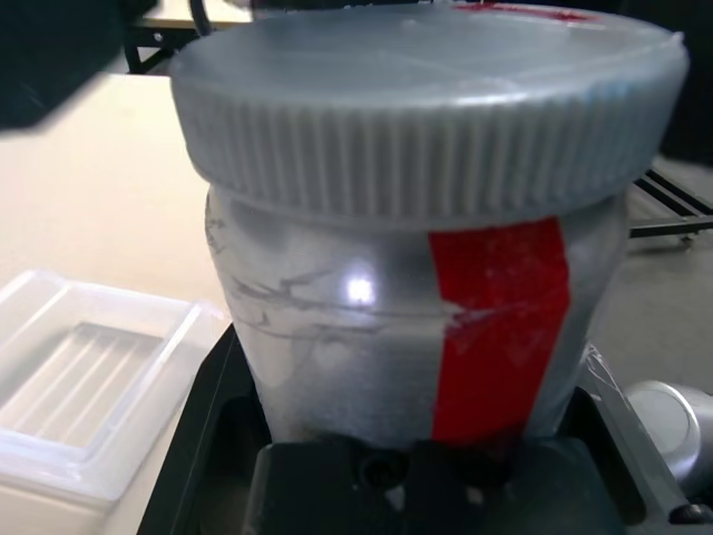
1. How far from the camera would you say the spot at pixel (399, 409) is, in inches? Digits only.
2.4
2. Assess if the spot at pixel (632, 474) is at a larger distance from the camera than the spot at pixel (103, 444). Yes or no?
No.
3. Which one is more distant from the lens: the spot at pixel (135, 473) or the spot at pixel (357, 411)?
spot at pixel (135, 473)
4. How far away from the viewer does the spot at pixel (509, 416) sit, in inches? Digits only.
2.5
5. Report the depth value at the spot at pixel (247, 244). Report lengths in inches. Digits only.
2.3
